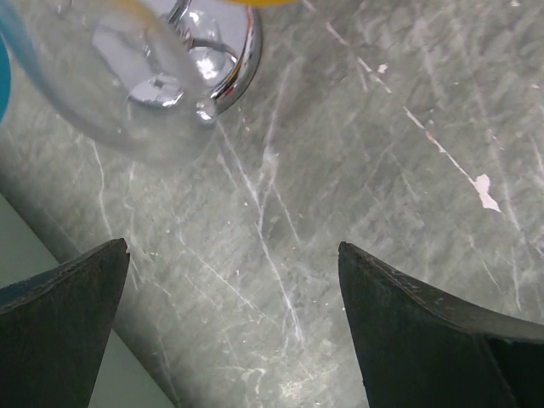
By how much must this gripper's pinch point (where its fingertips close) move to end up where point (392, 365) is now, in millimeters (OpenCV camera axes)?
(48, 24, -51)

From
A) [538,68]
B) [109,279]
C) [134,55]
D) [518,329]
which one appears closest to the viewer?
[518,329]

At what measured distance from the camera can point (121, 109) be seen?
1.123 ft

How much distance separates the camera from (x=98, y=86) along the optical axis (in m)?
0.344

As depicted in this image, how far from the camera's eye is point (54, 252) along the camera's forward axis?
35.2 cm

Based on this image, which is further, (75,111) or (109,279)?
(75,111)

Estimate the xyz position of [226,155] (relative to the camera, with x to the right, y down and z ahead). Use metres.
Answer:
(-0.042, -0.044, 0.333)

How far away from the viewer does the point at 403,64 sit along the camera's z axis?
317mm

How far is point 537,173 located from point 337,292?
0.187 meters

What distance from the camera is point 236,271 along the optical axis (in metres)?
0.334

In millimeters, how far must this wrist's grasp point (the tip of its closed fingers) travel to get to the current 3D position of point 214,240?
191

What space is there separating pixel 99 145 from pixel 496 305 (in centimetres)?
38.1

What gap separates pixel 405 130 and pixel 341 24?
4.21 inches

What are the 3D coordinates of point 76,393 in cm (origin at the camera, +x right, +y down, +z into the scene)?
(-5.7, 5.5, 10.2)

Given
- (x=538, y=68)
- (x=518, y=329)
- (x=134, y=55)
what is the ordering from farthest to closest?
(x=134, y=55) → (x=538, y=68) → (x=518, y=329)

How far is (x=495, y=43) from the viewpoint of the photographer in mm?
310

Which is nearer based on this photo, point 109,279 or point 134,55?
point 109,279

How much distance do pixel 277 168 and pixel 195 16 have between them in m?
0.160

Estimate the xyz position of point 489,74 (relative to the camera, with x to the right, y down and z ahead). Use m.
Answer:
(0.176, -0.106, 0.311)

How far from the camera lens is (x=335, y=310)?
32.6 centimetres

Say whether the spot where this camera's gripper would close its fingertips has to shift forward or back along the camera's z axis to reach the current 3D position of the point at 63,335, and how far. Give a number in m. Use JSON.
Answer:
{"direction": "back", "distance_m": 0.054}

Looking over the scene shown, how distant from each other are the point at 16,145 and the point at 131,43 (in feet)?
0.518

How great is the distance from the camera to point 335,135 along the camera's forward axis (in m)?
0.323

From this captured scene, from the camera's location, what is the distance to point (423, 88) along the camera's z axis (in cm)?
31.6

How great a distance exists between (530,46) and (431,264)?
19.2 centimetres

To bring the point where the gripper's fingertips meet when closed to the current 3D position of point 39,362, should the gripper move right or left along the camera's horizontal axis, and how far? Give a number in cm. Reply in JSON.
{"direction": "left", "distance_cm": 3.9}

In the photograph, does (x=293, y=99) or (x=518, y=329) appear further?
(x=293, y=99)
